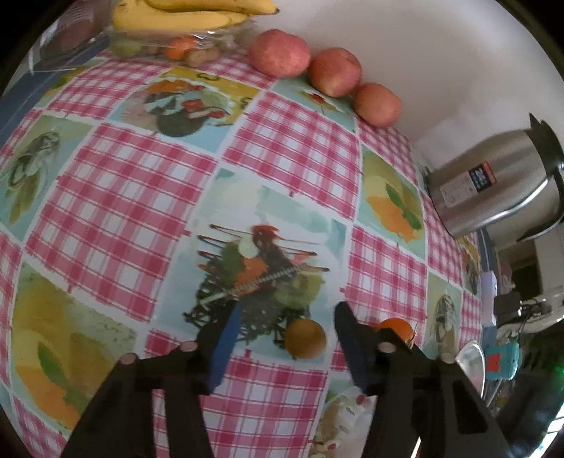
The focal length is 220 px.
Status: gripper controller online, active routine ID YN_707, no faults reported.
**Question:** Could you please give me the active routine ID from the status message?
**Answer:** YN_707

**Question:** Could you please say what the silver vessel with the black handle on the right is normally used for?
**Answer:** Holding and pouring drinks

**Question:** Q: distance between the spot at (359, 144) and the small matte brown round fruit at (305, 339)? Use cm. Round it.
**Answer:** around 22 centimetres

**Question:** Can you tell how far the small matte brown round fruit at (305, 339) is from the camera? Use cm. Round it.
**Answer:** around 12 centimetres

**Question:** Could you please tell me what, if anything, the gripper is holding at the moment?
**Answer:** Nothing that can be seen

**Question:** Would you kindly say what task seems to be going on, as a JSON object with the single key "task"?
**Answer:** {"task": "reaching toward items on a table with a gripper"}

